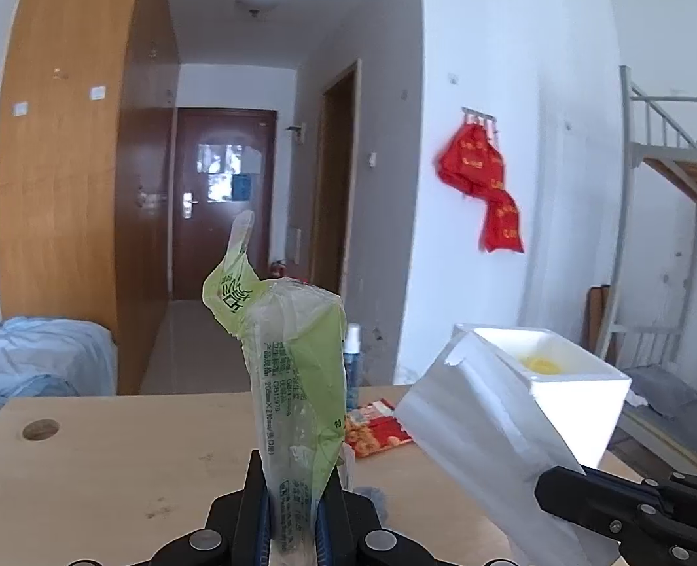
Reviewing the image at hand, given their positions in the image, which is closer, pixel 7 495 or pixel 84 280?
pixel 7 495

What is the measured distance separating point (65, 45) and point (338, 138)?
208.0 centimetres

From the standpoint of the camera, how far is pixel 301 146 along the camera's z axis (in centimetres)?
364.4

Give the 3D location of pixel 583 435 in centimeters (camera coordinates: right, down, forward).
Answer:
(27.3, 15.4, 37.7)

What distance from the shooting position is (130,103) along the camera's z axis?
1.543 m

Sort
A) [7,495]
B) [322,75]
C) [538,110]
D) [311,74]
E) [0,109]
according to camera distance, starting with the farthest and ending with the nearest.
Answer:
[311,74], [322,75], [538,110], [0,109], [7,495]

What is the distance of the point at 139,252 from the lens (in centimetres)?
205.6

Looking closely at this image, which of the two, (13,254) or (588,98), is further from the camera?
(588,98)

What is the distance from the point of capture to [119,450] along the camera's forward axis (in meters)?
0.399

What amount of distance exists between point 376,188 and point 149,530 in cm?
202.7

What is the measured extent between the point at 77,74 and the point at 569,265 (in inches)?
104.98

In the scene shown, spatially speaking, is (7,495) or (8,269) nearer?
(7,495)

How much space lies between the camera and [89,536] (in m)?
0.258

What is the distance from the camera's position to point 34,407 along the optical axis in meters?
0.449

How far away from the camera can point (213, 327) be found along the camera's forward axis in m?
3.217

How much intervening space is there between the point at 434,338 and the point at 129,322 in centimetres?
151.4

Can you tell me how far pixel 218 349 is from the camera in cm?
272.6

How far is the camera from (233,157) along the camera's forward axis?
3.873m

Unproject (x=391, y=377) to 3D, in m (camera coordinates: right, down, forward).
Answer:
(0.215, 0.454, 1.915)

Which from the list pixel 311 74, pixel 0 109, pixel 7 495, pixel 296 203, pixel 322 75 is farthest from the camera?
pixel 296 203

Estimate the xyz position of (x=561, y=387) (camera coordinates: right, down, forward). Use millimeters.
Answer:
(214, 92, 350)

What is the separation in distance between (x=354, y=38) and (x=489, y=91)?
1.127 meters

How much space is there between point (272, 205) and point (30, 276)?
9.653 ft
